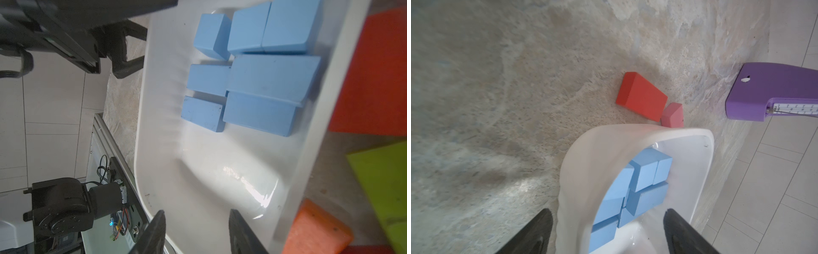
Q1. Project the fingertip-to-red brick located at 641,98 vector onto the approach axis: how long is it? No need to be exact. Reply in plain English.
A1. Around 7 cm to go.

Q2. sideways and vertical correction to aim the gripper at the red brick located at 641,98? No need to be exact. Reply in plain English.
A2. The move is 3 cm to the right and 6 cm up.

